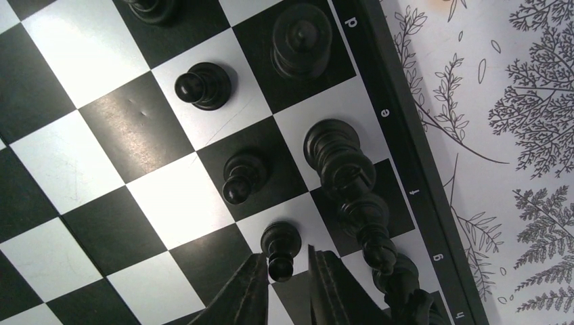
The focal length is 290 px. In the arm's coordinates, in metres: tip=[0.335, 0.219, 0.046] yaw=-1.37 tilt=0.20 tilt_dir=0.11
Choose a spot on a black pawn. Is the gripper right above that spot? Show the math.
Black pawn: at (281, 237)
Going straight down, the gripper lands at: (294, 266)
Gap right in the picture ≈ -0.004 m
Gap up in the picture ≈ 0.004 m
Picture right, in the arm's axes = (cos(yaw), sin(yaw)) = (cos(-1.37), sin(-1.37)) = (0.199, -0.980)
Picture up, in the arm's axes = (-sin(yaw), cos(yaw)) = (0.980, 0.199)
Move = gap right · picture right + gap up · picture up = -0.004 · (0.199, -0.980) + 0.004 · (0.980, 0.199) = (0.003, 0.005) m
New position = tip + move = (0.335, 0.219) + (0.003, 0.005) = (0.338, 0.224) m
Length of the move = √(0.003² + 0.005²) = 0.006 m
Lined up (within 0.02 m)? 0.006 < 0.02, so yes
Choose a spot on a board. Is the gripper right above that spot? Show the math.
Board: at (126, 240)
Going straight down, the gripper lands at: (294, 266)
Gap right in the picture ≈ -0.068 m
Gap up in the picture ≈ 0.000 m
Picture right, in the arm's axes = (cos(yaw), sin(yaw)) = (cos(-1.37), sin(-1.37)) = (0.199, -0.980)
Picture up, in the arm's axes = (-sin(yaw), cos(yaw)) = (0.980, 0.199)
Move = gap right · picture right + gap up · picture up = -0.068 · (0.199, -0.980) + 0.000 · (0.980, 0.199) = (-0.014, 0.067) m
New position = tip + move = (0.335, 0.219) + (-0.014, 0.067) = (0.321, 0.286) m
Length of the move = √((-0.014)² + 0.067²) = 0.068 m
Lined up (within 0.02 m)? 0.068 ≥ 0.02, so no
